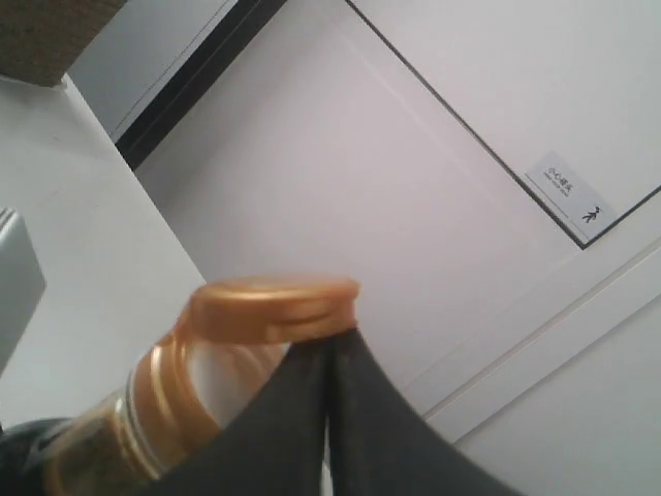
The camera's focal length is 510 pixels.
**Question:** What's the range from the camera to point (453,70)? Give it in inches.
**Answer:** 38.1

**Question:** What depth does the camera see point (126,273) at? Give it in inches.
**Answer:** 20.3

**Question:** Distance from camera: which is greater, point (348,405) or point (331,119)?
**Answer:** point (331,119)

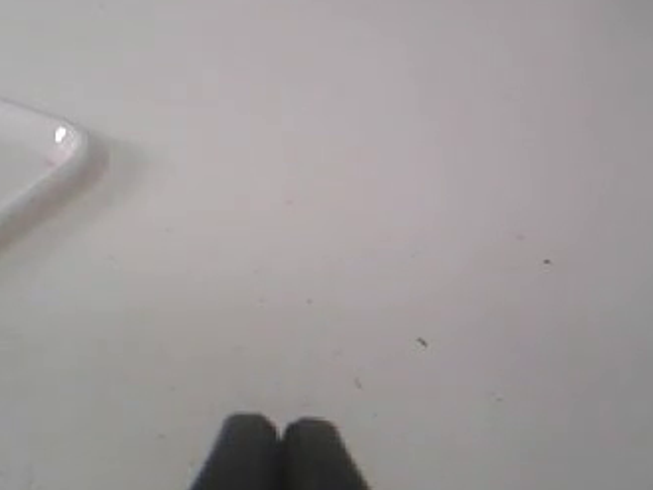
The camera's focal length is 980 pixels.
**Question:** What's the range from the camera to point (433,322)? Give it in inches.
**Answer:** 15.0

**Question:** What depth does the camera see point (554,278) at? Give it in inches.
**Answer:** 16.1

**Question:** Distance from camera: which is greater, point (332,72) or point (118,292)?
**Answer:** point (332,72)

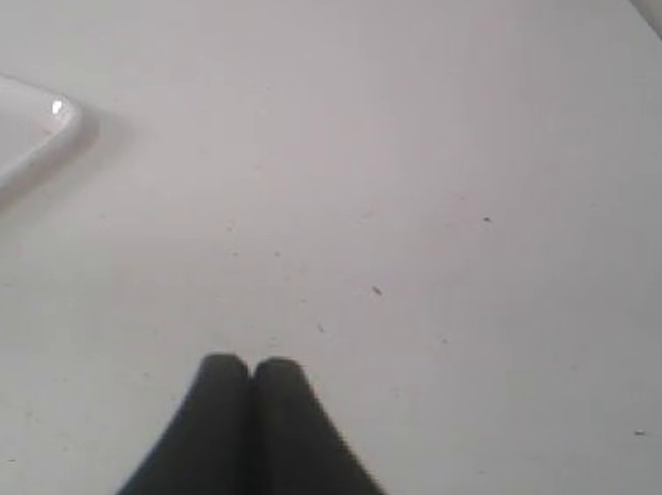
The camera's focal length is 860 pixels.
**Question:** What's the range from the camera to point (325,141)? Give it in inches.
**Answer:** 18.3

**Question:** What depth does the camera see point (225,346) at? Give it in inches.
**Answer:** 13.5

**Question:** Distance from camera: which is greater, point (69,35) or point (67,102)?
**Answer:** point (69,35)

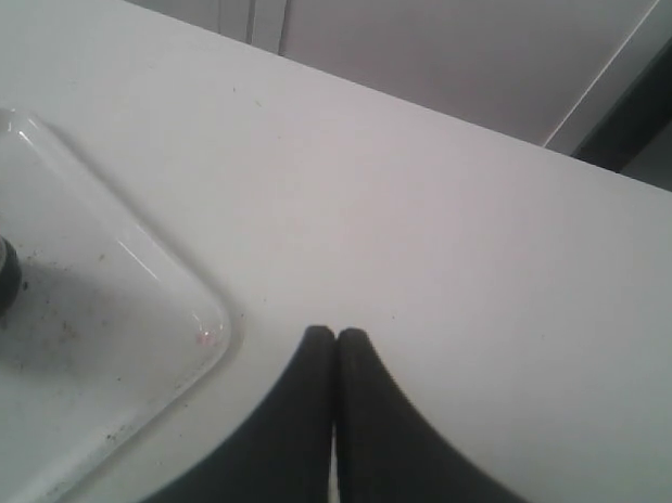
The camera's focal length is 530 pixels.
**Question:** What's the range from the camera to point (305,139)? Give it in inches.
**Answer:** 17.7

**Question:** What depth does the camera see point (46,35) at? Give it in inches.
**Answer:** 17.9

